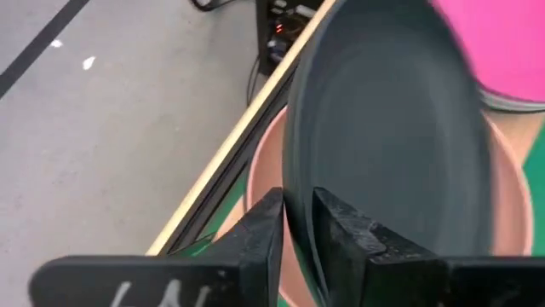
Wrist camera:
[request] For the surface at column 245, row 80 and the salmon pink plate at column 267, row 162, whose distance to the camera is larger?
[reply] The surface at column 245, row 80 is further away.
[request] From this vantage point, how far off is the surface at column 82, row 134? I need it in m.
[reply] Depth: 1.114 metres.
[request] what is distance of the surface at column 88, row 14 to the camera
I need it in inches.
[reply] The camera is 47.3 inches from the surface at column 88, row 14.
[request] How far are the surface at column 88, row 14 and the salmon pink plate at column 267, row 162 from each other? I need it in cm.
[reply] About 141.1 centimetres, straight-line.
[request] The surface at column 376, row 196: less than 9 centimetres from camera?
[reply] no
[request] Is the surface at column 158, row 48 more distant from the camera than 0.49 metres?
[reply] yes
